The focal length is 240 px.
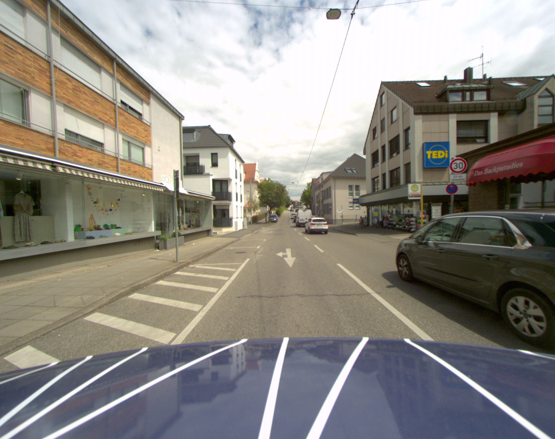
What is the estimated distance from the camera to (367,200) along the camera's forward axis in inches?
1084

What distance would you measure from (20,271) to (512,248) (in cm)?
1008

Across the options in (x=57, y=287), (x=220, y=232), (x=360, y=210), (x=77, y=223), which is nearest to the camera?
(x=57, y=287)

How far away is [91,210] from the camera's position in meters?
9.51

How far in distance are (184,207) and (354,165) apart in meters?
35.3

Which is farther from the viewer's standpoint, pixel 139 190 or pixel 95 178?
pixel 139 190

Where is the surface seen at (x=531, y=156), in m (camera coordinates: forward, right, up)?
(6.46, 7.32, 1.81)

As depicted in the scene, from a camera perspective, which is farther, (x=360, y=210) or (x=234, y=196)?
(x=360, y=210)

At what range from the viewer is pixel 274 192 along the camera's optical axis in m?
45.3

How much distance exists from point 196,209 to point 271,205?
25895mm

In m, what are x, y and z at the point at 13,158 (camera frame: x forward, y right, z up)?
(5.48, -5.84, 1.35)

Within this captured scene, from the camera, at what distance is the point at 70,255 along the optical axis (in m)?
7.46

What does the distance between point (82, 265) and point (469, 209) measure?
14.9 metres

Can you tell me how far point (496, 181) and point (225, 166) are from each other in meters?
23.9

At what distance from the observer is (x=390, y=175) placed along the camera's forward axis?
2391 centimetres

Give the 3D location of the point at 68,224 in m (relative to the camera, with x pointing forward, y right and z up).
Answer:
(7.72, -6.57, -0.15)

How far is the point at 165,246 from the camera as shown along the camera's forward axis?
12.0 metres

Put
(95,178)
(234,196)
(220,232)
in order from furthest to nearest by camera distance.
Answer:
(234,196), (220,232), (95,178)

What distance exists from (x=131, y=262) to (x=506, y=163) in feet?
43.8

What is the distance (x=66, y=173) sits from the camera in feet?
22.1

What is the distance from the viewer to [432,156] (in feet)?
60.0

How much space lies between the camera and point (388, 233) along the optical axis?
19872mm
